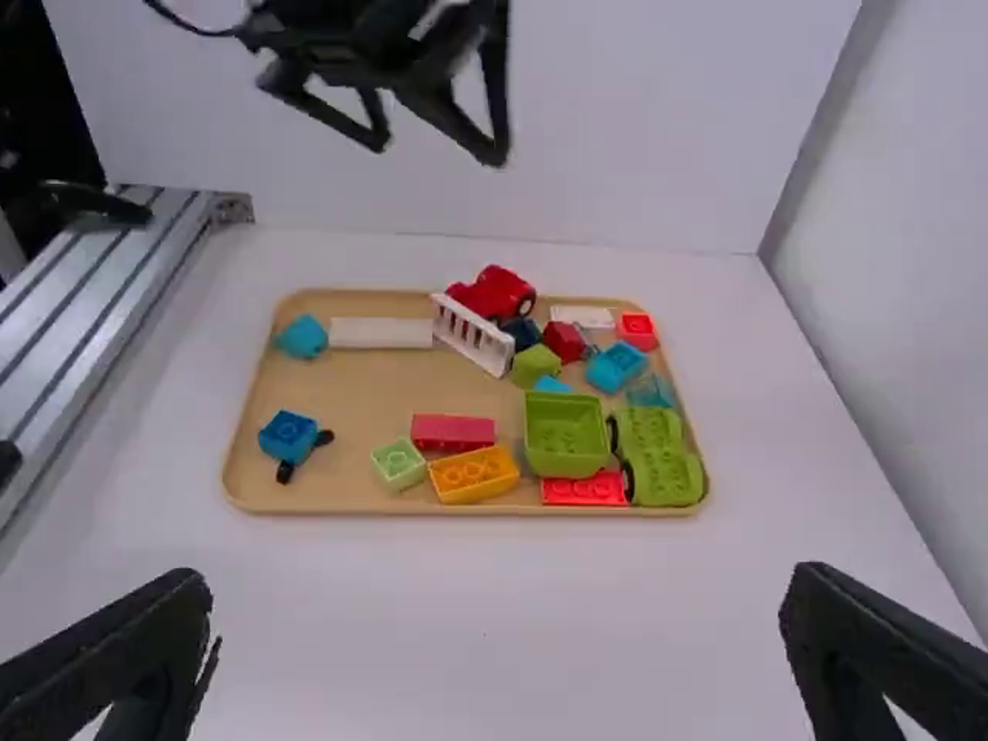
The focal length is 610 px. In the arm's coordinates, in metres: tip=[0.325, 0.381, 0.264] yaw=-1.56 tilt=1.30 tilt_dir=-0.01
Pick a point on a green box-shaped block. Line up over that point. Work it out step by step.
Green box-shaped block: pixel (565, 433)
Going straight down, the gripper lands: below the image
Offset right in the image ≈ 0.077 m
Offset up in the image ≈ 0.288 m
Image right, in the arm's axes = (cos(yaw), sin(yaw)) = (cos(-1.56), sin(-1.56)) = (0.011, -1.000)
Image up, in the arm's axes = (-sin(yaw), cos(yaw)) = (1.000, 0.011)
Move = offset right × image right + offset up × image up = 0.077 × (0.011, -1.000) + 0.288 × (1.000, 0.011) = (0.289, -0.074) m
Target = tip + move = (0.325, 0.381) + (0.289, -0.074) = (0.614, 0.307) m
Distance to move = √(0.289² + (-0.074)²) = 0.298 m
Lined up before moving (within 0.02 m)? 0.298 ≥ 0.02, so no
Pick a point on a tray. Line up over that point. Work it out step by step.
Tray: pixel (355, 508)
Going straight down, the gripper lands: below the image
Offset right in the image ≈ -0.080 m
Offset up in the image ≈ 0.219 m
Image right, in the arm's axes = (cos(yaw), sin(yaw)) = (cos(-1.56), sin(-1.56)) = (0.011, -1.000)
Image up, in the arm's axes = (-sin(yaw), cos(yaw)) = (1.000, 0.011)
Move = offset right × image right + offset up × image up = -0.080 × (0.011, -1.000) + 0.219 × (1.000, 0.011) = (0.218, 0.082) m
Target = tip + move = (0.325, 0.381) + (0.218, 0.082) = (0.543, 0.463) m
Distance to move = √(0.218² + 0.082²) = 0.233 m
Lined up before moving (within 0.02 m)? 0.233 ≥ 0.02, so no
